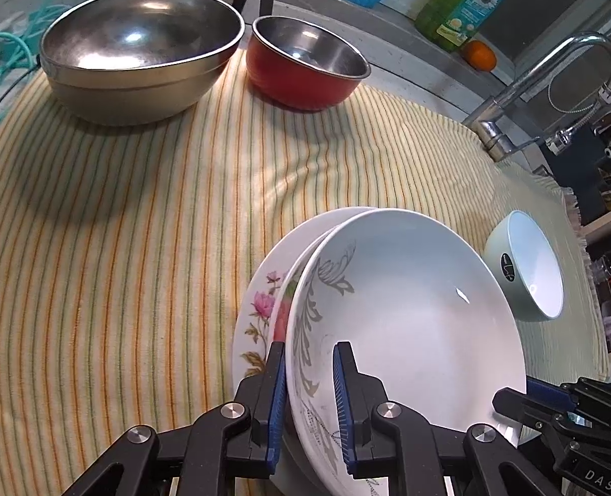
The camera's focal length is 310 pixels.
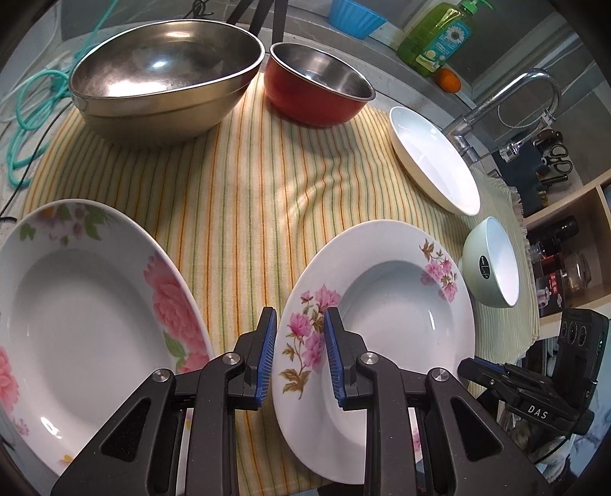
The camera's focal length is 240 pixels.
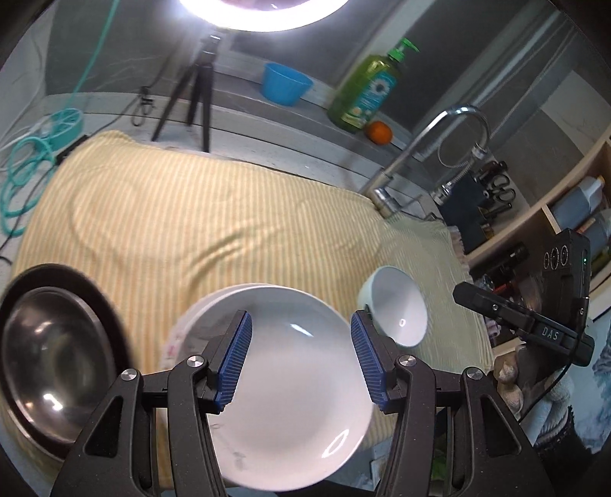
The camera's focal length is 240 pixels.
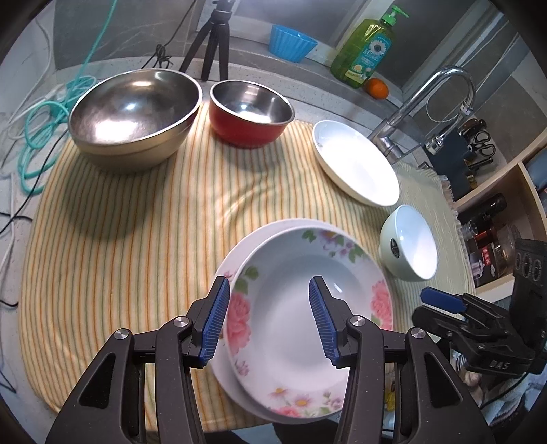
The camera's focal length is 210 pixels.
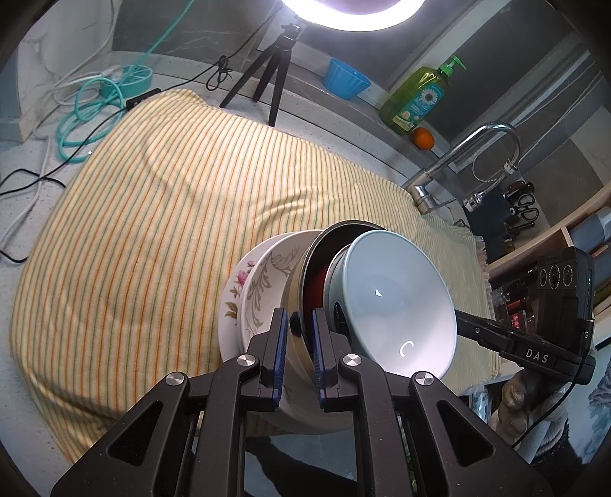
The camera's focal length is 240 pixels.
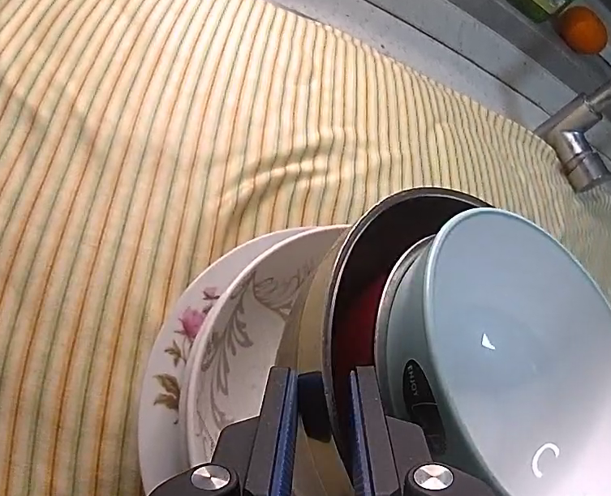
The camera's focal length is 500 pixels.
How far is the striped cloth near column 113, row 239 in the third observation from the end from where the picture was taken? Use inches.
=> It's roughly 6.2 inches from the lens.
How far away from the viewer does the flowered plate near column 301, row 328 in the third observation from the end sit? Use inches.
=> The flowered plate near column 301, row 328 in the third observation from the end sits about 7.0 inches away.
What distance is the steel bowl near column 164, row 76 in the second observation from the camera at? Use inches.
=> I'd say 5.0 inches.
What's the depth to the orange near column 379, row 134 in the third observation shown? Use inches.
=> Close to 21.3 inches.
